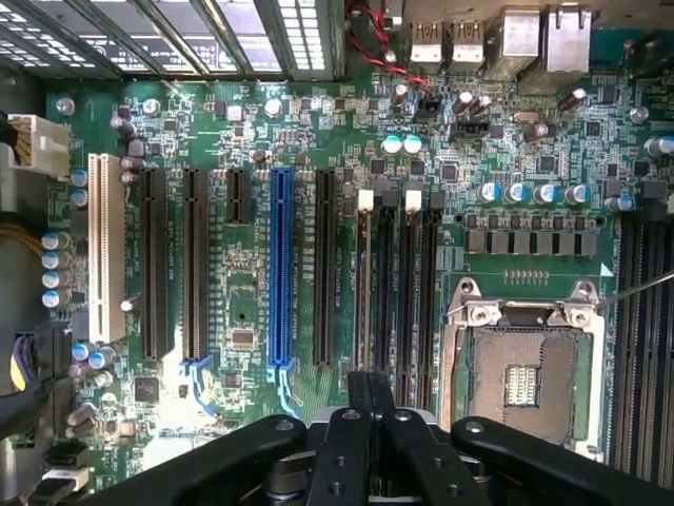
Q1. For this image, determine the depth of the spot at (186, 179). Answer in a sentence.
A1. From the lens, the spot at (186, 179) is about 18.8 centimeters away.

Q2. Could you check if the spot at (566, 174) is closer to the camera than 40 centimeters? Answer yes or no.
A2. Yes.

Q3. For this photo, is the spot at (471, 15) or the spot at (417, 134) closer to the camera? Answer in a sentence.
A3. Of the spot at (471, 15) and the spot at (417, 134), the camera is closer to the spot at (471, 15).

Q4. does the spot at (458, 79) sit further than 31 centimeters away from the lens
Answer yes or no.
A4. No.

Q5. Depth of the spot at (552, 236) from the viewer? Answer in a sentence.
A5. Seen from the camera, the spot at (552, 236) lies at a depth of 18.9 centimeters.

